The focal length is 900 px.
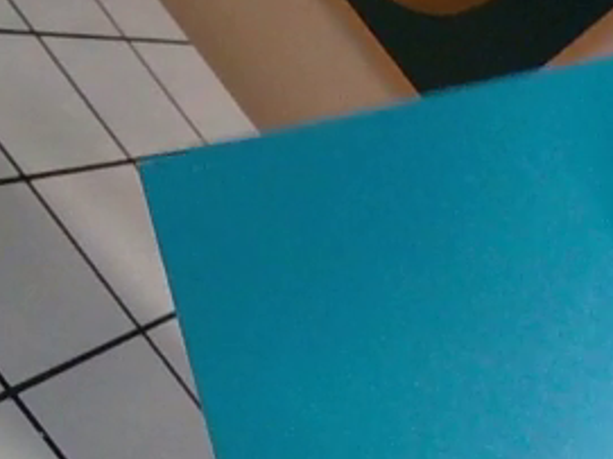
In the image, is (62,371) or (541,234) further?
(62,371)

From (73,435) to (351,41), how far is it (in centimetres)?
48.7

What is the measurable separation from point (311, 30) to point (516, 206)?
69.2 centimetres

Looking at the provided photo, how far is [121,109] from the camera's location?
611 mm

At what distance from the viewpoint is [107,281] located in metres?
0.482

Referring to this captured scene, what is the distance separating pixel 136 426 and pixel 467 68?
45.4cm

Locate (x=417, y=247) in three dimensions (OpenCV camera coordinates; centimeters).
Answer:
(1.5, 0.3, 12.3)

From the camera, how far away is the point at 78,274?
0.468m

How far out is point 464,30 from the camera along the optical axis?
75.4cm

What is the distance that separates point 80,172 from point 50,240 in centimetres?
6.9

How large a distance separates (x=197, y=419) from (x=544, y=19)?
454mm

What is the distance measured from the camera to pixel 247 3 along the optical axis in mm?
817

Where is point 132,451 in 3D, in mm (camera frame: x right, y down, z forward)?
(-80, 102, 414)

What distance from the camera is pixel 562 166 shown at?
0.431 feet

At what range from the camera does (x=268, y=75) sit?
0.817 meters

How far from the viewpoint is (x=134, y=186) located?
56.3 cm

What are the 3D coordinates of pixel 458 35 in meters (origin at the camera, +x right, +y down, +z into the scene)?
(0.127, -0.161, 0.756)

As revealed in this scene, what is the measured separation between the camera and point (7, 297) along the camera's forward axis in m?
0.422

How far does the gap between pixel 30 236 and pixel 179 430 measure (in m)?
0.122
